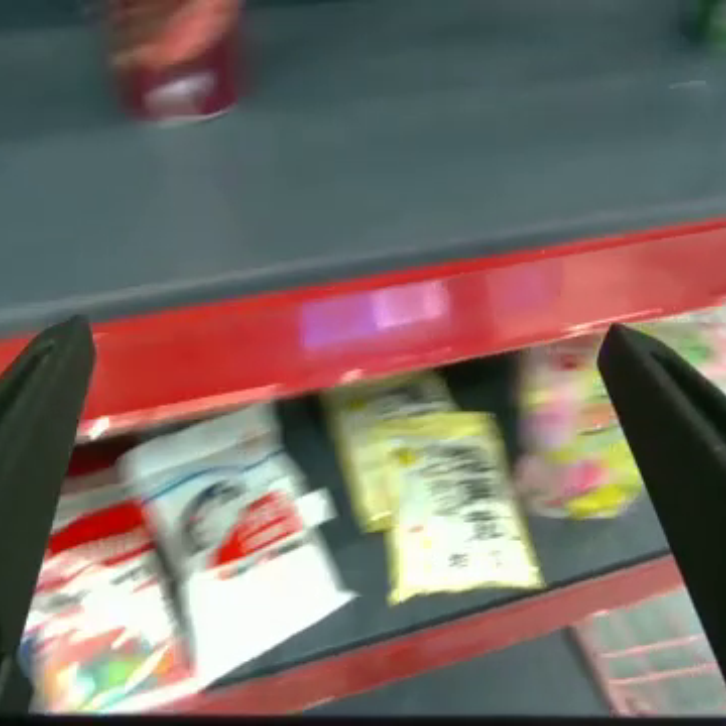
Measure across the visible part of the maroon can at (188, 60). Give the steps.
Physical size ~ 6.4 cm
Edges: (111, 60), (238, 60)
Size in the image = 238 - 111 = 127 px
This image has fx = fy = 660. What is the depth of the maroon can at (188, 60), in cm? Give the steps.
Distance = focal length * physical size / size in the image = 660 * 6.4 / 127 = 33.3 cm
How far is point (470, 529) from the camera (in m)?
0.617
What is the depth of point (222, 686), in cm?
54.7
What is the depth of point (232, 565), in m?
0.576
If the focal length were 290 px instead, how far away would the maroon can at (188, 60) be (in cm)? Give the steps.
Distance = focal length * physical size / size in the image = 290 * 6.4 / 127 = 14.6 cm
